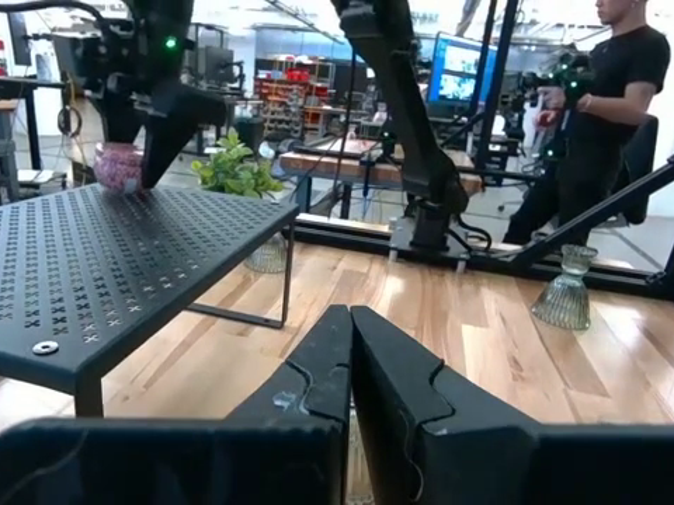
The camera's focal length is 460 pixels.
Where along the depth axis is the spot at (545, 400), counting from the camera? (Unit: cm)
~43.0 centimetres
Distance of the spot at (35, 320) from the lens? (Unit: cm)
~20.4 centimetres
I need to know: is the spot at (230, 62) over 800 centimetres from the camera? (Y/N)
N
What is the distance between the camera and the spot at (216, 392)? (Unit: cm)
~38.3 centimetres
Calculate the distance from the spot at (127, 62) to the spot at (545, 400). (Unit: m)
~0.489 metres
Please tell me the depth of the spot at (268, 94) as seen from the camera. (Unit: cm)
~395.5 centimetres
